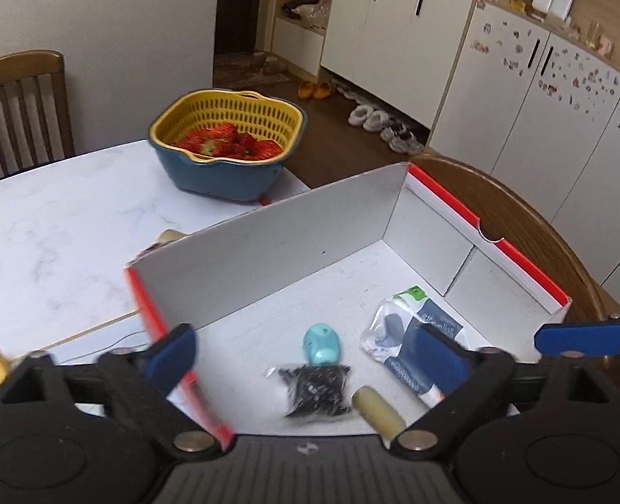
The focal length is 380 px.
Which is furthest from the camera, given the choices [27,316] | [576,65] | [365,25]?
[365,25]

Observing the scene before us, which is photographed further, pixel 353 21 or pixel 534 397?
pixel 353 21

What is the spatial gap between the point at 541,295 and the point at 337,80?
2.573m

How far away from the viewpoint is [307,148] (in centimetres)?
198.8

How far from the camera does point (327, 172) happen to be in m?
1.862

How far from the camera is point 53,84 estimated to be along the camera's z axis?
2.618 feet

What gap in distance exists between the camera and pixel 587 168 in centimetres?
135.3

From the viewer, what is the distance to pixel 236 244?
287 millimetres

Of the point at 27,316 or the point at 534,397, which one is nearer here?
the point at 534,397

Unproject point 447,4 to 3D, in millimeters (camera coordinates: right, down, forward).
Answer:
(710, -1252, 1559)

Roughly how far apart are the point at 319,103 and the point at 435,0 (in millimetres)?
1066

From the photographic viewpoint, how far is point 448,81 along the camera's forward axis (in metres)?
1.766

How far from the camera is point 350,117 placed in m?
2.242

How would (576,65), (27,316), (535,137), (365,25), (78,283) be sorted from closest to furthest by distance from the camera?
1. (27,316)
2. (78,283)
3. (576,65)
4. (535,137)
5. (365,25)

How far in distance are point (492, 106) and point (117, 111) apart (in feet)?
5.422

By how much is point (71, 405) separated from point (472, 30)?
2030 mm

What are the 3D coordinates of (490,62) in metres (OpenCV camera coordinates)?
(0.877, -0.908, 1.535)

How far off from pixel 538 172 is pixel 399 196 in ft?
5.157

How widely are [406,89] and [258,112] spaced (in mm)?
1790

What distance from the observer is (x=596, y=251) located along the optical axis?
1436 millimetres

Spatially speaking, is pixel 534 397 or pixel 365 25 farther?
pixel 365 25

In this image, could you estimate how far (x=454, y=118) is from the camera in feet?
6.031

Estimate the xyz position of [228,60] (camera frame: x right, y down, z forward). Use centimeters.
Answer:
(-65.2, -151.8, 272.1)
